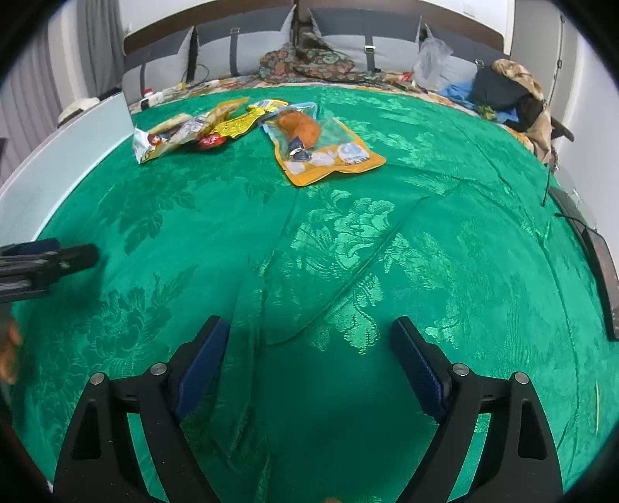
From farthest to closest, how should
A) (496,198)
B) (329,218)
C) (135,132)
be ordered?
(135,132) > (496,198) > (329,218)

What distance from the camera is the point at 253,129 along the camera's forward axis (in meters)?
0.28

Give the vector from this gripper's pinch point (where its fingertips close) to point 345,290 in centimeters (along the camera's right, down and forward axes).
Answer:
(2.1, -1.7, 0.3)

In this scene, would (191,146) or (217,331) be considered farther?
(191,146)

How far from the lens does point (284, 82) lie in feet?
2.43

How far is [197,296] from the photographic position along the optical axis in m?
0.13

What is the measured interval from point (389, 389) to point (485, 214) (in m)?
0.18

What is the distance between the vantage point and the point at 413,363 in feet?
0.27

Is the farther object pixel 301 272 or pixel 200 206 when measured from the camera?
pixel 200 206

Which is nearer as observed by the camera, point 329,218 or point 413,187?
point 329,218

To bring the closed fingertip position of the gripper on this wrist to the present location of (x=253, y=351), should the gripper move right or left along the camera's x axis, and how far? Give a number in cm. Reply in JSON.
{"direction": "left", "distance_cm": 2.7}

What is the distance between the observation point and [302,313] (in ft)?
0.41

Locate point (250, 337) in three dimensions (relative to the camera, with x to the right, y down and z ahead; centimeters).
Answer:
(-2.8, 4.2, 11.6)

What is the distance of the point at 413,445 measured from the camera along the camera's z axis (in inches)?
3.08

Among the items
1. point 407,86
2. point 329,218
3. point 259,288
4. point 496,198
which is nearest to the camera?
point 259,288

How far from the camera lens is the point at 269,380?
0.336 ft

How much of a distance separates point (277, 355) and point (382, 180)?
0.546 ft

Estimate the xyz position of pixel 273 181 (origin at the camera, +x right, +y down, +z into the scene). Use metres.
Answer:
(-0.028, -0.064, 0.197)

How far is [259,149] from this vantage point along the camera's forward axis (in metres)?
0.24

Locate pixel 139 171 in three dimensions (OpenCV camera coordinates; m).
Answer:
(-0.208, -0.107, 0.232)

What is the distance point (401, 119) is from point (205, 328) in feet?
1.24

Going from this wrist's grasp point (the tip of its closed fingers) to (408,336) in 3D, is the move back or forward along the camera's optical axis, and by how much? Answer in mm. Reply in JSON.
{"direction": "back", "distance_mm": 37}

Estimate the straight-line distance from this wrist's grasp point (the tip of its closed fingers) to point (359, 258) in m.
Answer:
0.05

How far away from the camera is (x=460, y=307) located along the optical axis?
0.402ft

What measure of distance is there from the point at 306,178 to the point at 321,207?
1.37 inches

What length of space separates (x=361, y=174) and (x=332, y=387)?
173mm

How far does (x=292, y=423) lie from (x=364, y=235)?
122 millimetres
